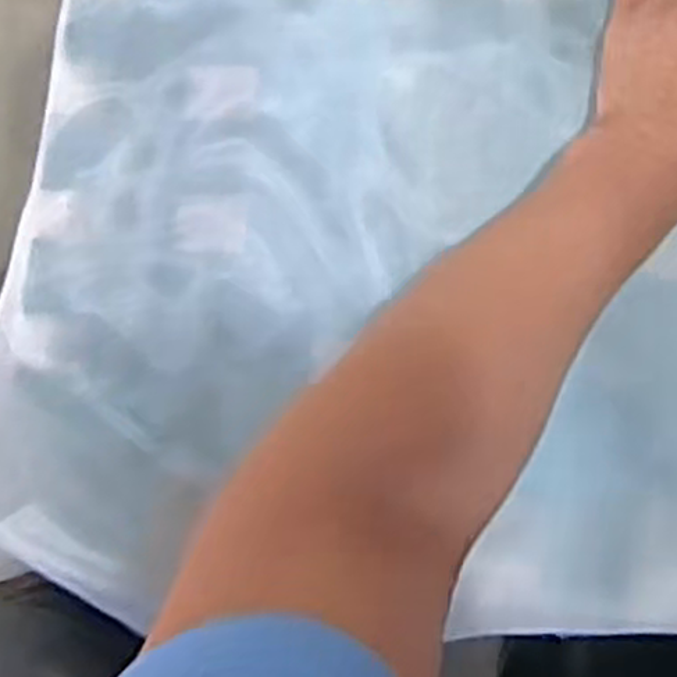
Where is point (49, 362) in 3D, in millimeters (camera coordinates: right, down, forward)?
(-165, 10, 640)

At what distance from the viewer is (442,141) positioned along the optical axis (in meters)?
0.559

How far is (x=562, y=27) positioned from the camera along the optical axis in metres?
0.530

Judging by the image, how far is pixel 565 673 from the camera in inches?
35.38

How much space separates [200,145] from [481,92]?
0.169m

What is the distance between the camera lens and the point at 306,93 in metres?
0.581

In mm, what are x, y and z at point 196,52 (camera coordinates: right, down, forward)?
(-82, -169, 599)

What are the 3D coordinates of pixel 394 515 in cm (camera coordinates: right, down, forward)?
(2.1, 6.0, 36.9)

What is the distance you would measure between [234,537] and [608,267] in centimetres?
19.9

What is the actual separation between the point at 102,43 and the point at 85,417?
0.711 ft

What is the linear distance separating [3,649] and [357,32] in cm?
37.7

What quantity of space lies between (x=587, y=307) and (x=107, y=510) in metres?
0.296

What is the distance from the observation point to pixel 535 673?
947 mm

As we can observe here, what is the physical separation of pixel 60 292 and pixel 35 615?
0.176 meters

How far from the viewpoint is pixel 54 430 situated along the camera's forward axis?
61.9 centimetres

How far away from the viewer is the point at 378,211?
0.574 meters

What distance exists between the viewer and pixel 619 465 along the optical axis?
538 mm

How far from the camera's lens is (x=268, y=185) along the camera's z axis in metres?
0.594
